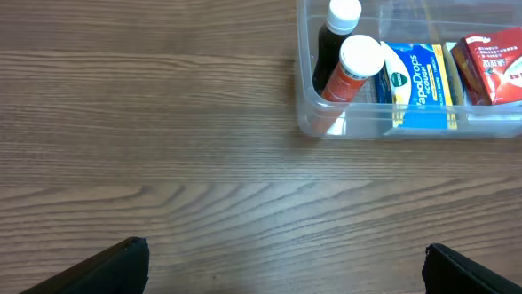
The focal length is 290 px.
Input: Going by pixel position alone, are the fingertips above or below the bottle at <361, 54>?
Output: below
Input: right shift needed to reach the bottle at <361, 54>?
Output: yes
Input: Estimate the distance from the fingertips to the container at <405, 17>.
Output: approx. 31.4cm
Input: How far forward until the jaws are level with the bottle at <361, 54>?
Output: approx. 15.1cm
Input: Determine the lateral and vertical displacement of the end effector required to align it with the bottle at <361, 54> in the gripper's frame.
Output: 5.7cm to the right / 4.3cm up
